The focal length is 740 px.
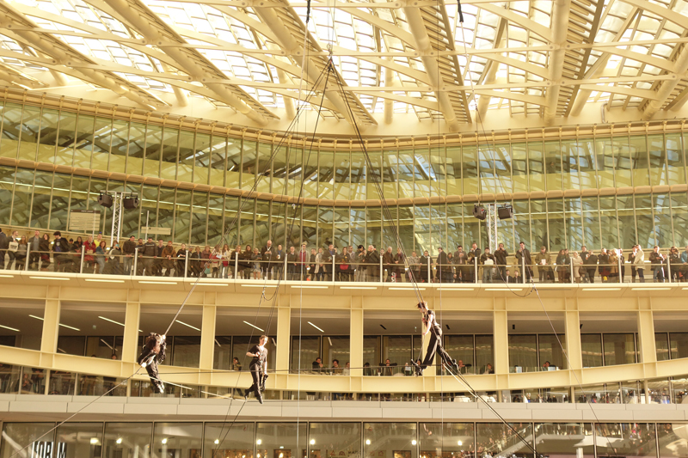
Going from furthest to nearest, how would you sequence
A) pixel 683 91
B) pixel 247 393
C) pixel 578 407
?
pixel 683 91 > pixel 578 407 > pixel 247 393

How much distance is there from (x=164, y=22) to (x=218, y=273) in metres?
9.28

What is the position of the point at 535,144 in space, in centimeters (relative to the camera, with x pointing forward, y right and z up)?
(3378, 879, 387)

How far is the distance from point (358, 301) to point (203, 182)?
10001mm

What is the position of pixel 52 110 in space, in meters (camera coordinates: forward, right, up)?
(32.16, -12.76, 5.19)

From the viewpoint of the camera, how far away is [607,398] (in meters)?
24.9

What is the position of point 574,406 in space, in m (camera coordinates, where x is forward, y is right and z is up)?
(24.97, 7.84, -6.01)

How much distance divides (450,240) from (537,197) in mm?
4394

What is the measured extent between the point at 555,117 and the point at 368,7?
15.9 meters

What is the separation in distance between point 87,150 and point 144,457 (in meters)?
13.6

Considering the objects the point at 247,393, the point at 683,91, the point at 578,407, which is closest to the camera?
the point at 247,393

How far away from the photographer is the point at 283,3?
2505 cm

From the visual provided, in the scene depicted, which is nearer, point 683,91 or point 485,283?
point 485,283

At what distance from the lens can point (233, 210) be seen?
33719 mm

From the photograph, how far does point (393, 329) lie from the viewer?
31969 millimetres

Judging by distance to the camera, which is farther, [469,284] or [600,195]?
[600,195]

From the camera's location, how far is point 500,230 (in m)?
33.4

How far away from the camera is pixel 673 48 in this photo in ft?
93.6

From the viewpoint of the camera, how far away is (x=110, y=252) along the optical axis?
2670 cm

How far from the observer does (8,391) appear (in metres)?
23.2

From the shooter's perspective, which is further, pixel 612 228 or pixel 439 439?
pixel 612 228

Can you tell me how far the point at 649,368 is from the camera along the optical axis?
26.3 meters

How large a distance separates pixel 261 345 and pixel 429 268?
11015 millimetres
